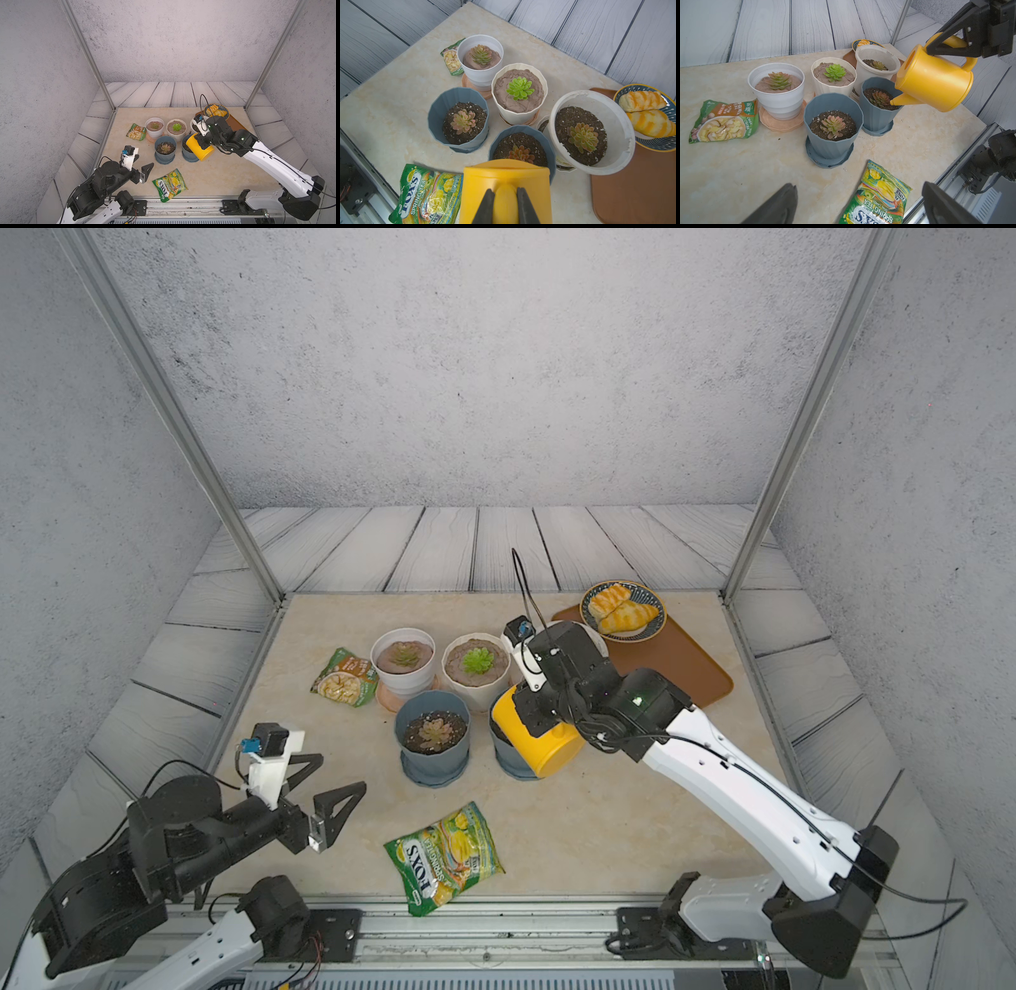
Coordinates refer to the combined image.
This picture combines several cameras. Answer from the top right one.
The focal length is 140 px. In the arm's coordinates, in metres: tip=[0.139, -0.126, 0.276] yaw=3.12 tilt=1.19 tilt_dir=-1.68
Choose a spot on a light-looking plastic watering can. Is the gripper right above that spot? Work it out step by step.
Light-looking plastic watering can: pixel (934, 80)
Where the gripper would land: (827, 220)
Offset right in the picture: about 0.155 m
Offset up in the picture: about 0.180 m
Picture right, in the arm's axes = (cos(yaw), sin(yaw)) = (cos(3.12), sin(3.12)) = (-1.000, 0.022)
Picture up, in the arm's axes = (-sin(yaw), cos(yaw)) = (-0.022, -1.000)
Move = offset right * picture right + offset up * picture up = 0.155 * (-1.000, 0.022) + 0.180 * (-0.022, -1.000) = (-0.159, -0.177) m
Goal = tip + move = (0.139, -0.126) + (-0.159, -0.177) = (-0.020, -0.303) m
Length of the move = sqrt((-0.159)^2 + (-0.177)^2) = 0.238 m
Lined up (within 0.02 m)? 0.238 >= 0.02, so no
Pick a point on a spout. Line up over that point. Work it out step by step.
Spout: pixel (902, 99)
Where the gripper would land: (827, 220)
Offset right in the picture: about 0.139 m
Offset up in the picture: about 0.209 m
Picture right, in the arm's axes = (cos(yaw), sin(yaw)) = (cos(3.12), sin(3.12)) = (-1.000, 0.022)
Picture up, in the arm's axes = (-sin(yaw), cos(yaw)) = (-0.022, -1.000)
Move = offset right * picture right + offset up * picture up = 0.139 * (-1.000, 0.022) + 0.209 * (-0.022, -1.000) = (-0.144, -0.206) m
Goal = tip + move = (0.139, -0.126) + (-0.144, -0.206) = (-0.005, -0.332) m
Length of the move = sqrt((-0.144)^2 + (-0.206)^2) = 0.251 m
Lined up before moving (within 0.02 m)? 0.251 >= 0.02, so no
